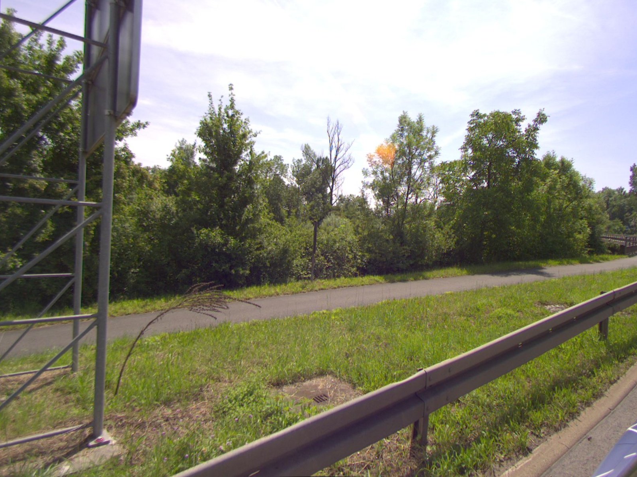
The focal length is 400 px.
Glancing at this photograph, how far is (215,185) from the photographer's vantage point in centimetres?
1176

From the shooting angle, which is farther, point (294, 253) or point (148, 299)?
point (294, 253)

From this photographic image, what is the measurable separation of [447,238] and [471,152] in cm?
597

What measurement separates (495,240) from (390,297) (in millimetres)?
10111

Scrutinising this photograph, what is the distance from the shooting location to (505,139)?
1793cm

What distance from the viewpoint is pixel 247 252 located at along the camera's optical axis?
39.7 ft

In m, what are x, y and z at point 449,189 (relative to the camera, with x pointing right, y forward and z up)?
(6.65, 19.89, 2.41)

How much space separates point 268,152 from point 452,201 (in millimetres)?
10347

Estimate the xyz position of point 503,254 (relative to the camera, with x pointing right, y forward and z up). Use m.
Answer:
(8.87, 18.90, -0.73)

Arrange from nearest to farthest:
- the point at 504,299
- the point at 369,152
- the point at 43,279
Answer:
the point at 504,299 → the point at 43,279 → the point at 369,152

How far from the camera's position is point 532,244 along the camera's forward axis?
1856cm

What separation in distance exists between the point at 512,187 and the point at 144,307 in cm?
1720

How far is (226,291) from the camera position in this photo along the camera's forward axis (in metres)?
10.4

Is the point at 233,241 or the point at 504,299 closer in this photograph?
the point at 504,299

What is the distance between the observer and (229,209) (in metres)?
12.3

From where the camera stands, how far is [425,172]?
53.0 feet

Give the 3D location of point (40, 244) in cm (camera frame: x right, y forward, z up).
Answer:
(-638, 916, -13)

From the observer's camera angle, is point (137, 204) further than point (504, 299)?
Yes

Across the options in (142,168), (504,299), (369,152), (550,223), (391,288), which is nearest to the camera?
(504,299)

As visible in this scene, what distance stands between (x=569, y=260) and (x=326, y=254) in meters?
12.2

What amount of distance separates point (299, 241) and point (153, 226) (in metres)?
4.97

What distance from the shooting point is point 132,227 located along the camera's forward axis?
1036cm

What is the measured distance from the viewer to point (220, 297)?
10.00 m
